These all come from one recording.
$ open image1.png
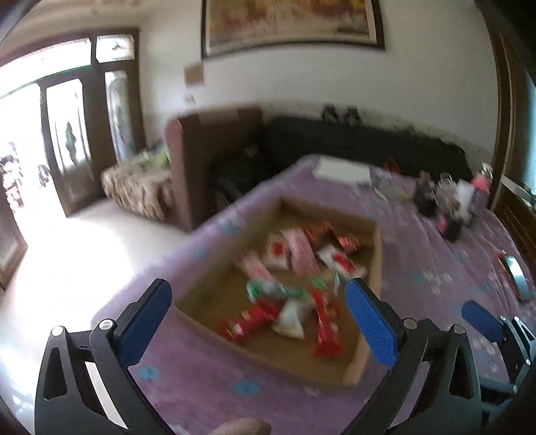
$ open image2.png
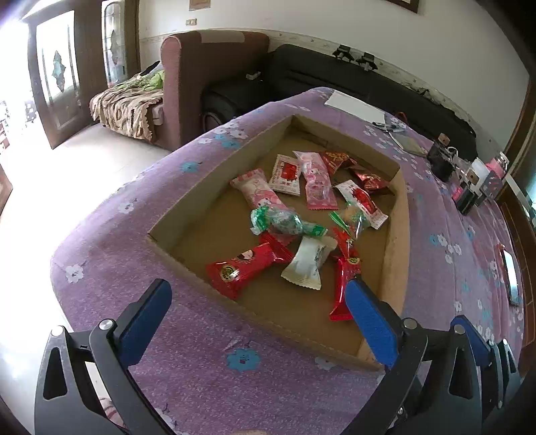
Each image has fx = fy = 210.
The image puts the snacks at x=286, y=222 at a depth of 0.18 m.
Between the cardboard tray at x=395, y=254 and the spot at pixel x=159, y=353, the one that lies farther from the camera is the cardboard tray at x=395, y=254.
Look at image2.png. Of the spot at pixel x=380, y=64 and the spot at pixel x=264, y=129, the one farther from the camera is the spot at pixel x=380, y=64.
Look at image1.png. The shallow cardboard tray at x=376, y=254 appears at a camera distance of 0.28 m.
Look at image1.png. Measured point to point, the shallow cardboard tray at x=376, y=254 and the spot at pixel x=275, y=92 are 1.88 m apart.
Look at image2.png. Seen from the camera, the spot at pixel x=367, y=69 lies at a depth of 1.03 m.
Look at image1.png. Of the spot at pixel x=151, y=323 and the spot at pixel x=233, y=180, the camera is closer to the spot at pixel x=151, y=323.
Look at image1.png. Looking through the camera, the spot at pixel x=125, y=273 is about 1.20 m away.
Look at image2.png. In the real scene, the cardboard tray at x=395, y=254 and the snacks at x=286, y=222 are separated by 0.13 m, point to point.
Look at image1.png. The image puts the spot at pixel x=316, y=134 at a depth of 1.50 m.
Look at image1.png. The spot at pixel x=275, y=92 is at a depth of 1.68 m.
